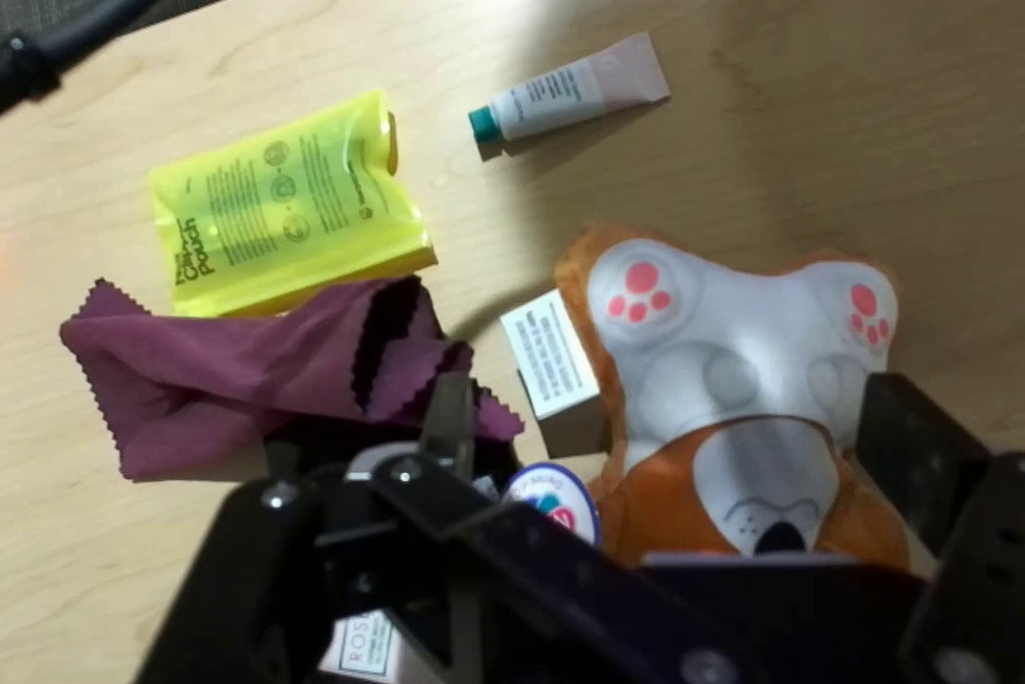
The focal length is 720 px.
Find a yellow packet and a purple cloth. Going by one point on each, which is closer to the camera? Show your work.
Yellow packet: pixel (289, 216), depth ~ 24.9 cm
Purple cloth: pixel (202, 381), depth ~ 20.9 cm
Depths: 20.9 < 24.9
Closer: purple cloth
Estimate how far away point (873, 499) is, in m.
0.200
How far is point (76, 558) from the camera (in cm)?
27.1
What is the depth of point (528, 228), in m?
0.255
